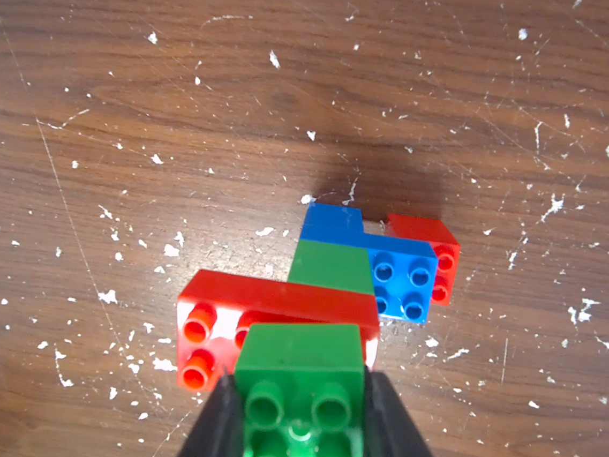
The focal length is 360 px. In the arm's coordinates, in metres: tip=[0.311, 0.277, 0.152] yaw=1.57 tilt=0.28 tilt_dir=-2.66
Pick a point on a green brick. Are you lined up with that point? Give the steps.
Green brick: pixel (326, 264)
Going straight down, the gripper lands at: (294, 398)
Error right in the image ≈ 0.006 m
Error up in the image ≈ 0.013 m
Image right, in the arm's axes = (cos(yaw), sin(yaw)) = (cos(1.57), sin(1.57)) = (0.001, 1.000)
Image up, in the arm's axes = (-sin(yaw), cos(yaw)) = (-1.000, 0.001)
Move = error right × image right + error up × image up = 0.006 × (0.001, 1.000) + 0.013 × (-1.000, 0.001) = (-0.013, 0.006) m
Goal = tip + move = (0.311, 0.277) + (-0.013, 0.006) = (0.298, 0.283) m
Length of the move = √((-0.013)² + 0.006²) = 0.014 m
Lined up (within 0.02 m)? 0.014 < 0.02, so yes
